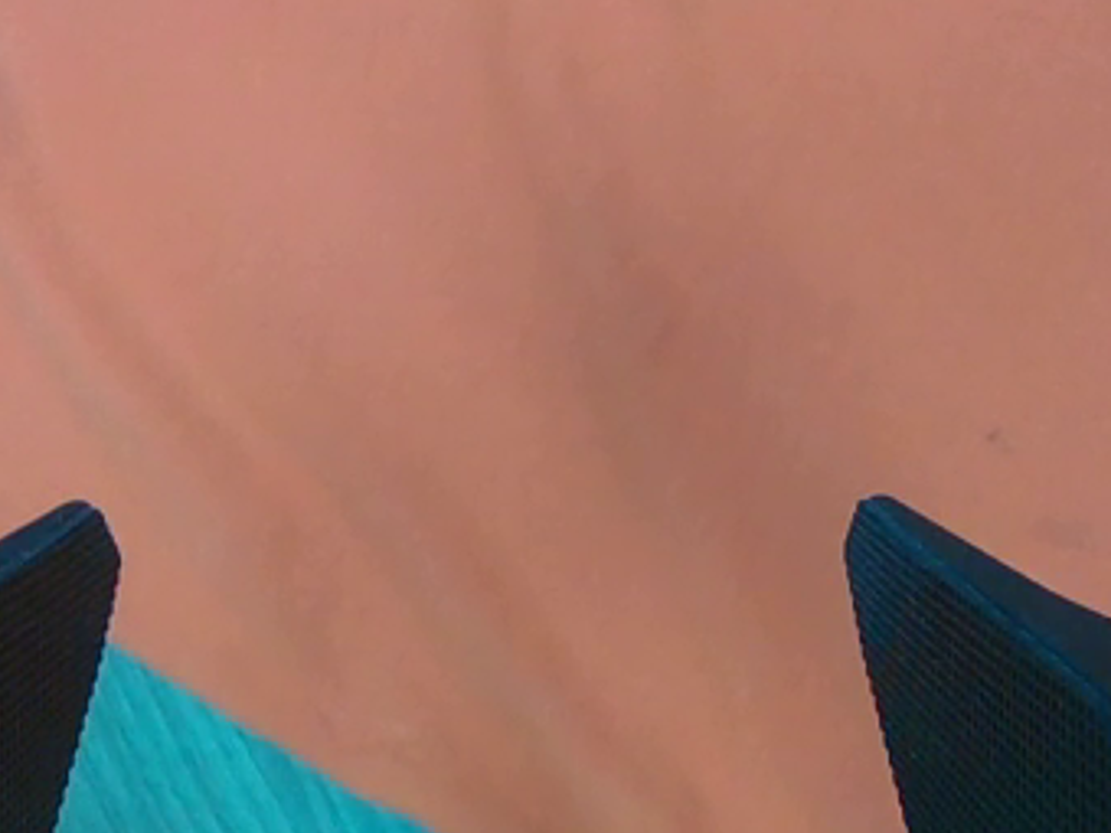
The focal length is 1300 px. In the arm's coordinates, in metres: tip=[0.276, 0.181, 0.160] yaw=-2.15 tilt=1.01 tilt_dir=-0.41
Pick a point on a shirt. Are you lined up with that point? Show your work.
Shirt: pixel (612, 63)
Spot straight below the gripper: (664, 523)
Error right in the image ≈ -0.009 m
Error up in the image ≈ 0.104 m
Image right, in the arm's axes = (cos(yaw), sin(yaw)) = (cos(-2.15), sin(-2.15)) = (-0.547, -0.837)
Image up, in the arm's axes = (-sin(yaw), cos(yaw)) = (0.837, -0.547)
Move = error right · image right + error up · image up = -0.009 · (-0.547, -0.837) + 0.104 · (0.837, -0.547) = (0.092, -0.049) m
Target = tip + move = (0.276, 0.181) + (0.092, -0.049) = (0.368, 0.132) m
Length of the move = √(0.092² + (-0.049)²) = 0.104 m
Lined up (within 0.02 m)? 0.104 ≥ 0.02, so no
